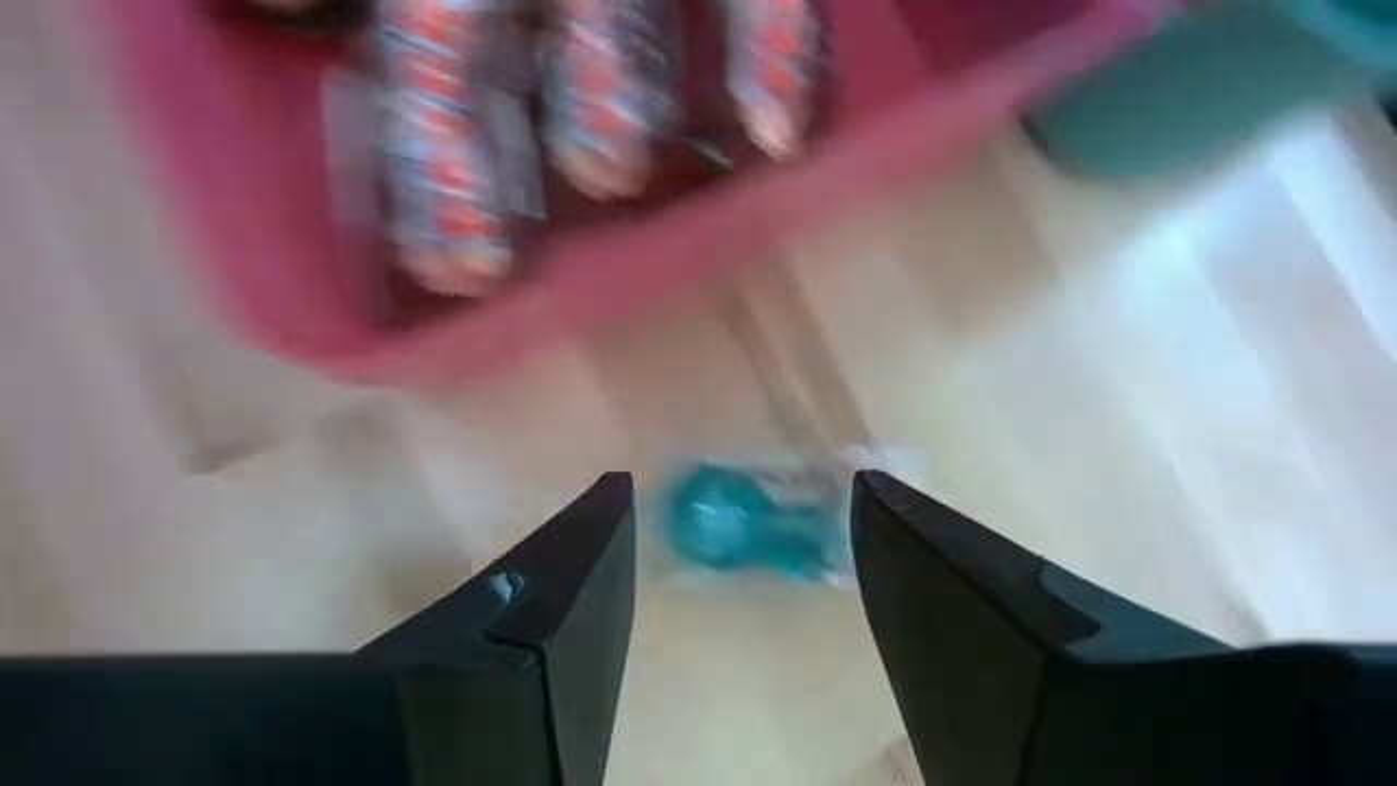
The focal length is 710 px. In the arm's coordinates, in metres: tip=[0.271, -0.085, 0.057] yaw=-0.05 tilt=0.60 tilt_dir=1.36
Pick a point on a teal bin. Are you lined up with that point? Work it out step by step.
Teal bin: pixel (1254, 57)
Spot straight below the gripper: (711, 527)
Error right in the image ≈ 0.107 m
Error up in the image ≈ 0.095 m
Image right, in the arm's axes = (cos(yaw), sin(yaw)) = (cos(-0.05), sin(-0.05)) = (0.999, -0.050)
Image up, in the arm's axes = (-sin(yaw), cos(yaw)) = (0.050, 0.999)
Move = error right × image right + error up × image up = 0.107 × (0.999, -0.050) + 0.095 × (0.050, 0.999) = (0.112, 0.090) m
New position = tip + move = (0.271, -0.085) + (0.112, 0.090) = (0.383, 0.005) m
Length of the move = √(0.112² + 0.090²) = 0.144 m
Lined up (within 0.02 m)? 0.144 ≥ 0.02, so no
